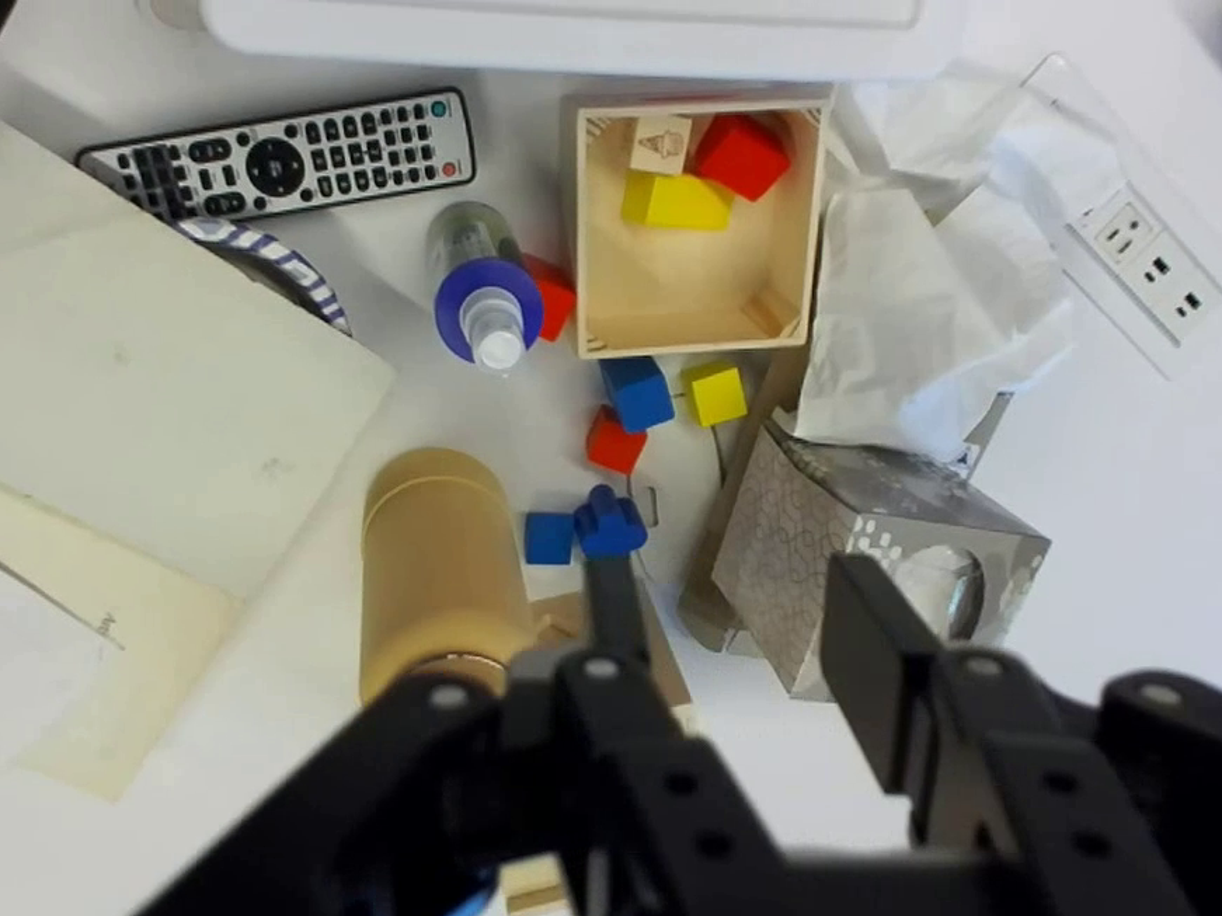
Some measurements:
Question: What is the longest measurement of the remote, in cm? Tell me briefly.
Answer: close to 18.8 cm

